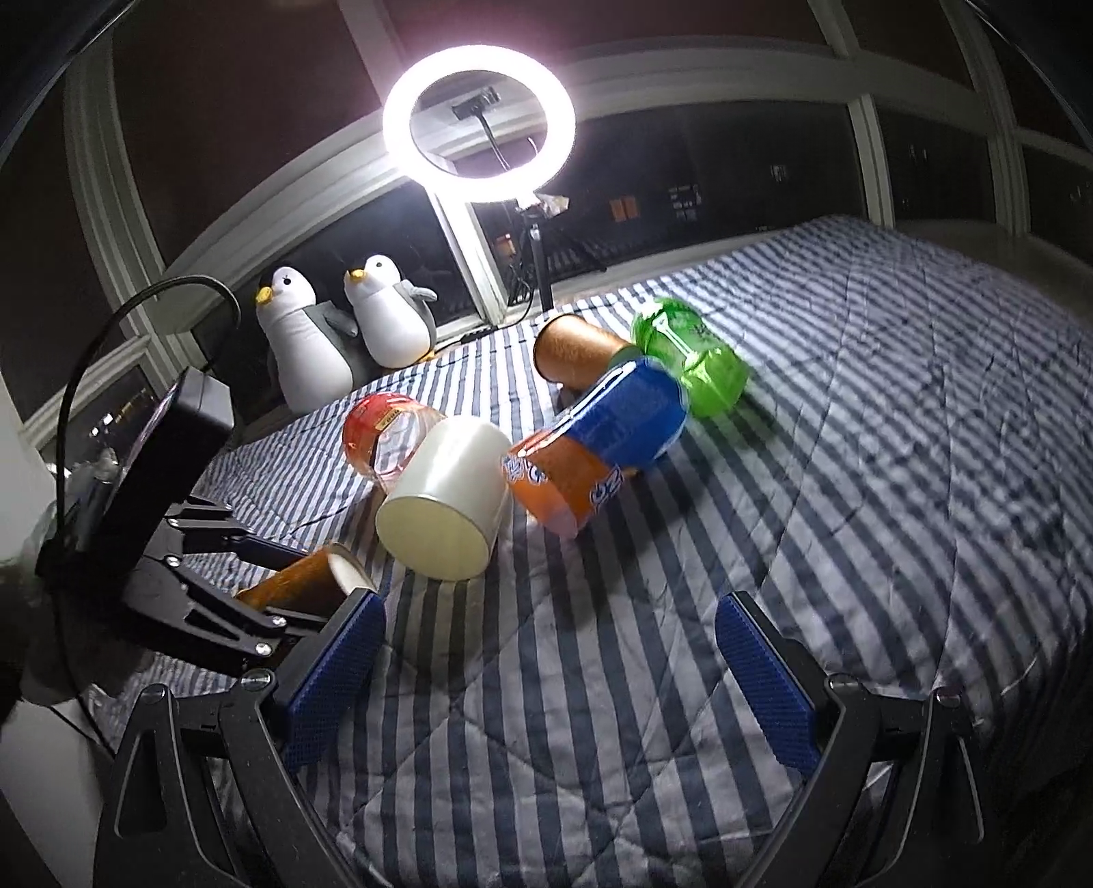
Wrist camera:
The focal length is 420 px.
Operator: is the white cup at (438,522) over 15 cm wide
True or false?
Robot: False
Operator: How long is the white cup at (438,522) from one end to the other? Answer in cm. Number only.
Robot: 11.2
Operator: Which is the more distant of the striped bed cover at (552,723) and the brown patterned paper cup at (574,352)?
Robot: brown patterned paper cup
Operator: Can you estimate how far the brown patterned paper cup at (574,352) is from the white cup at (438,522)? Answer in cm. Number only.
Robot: 19.7
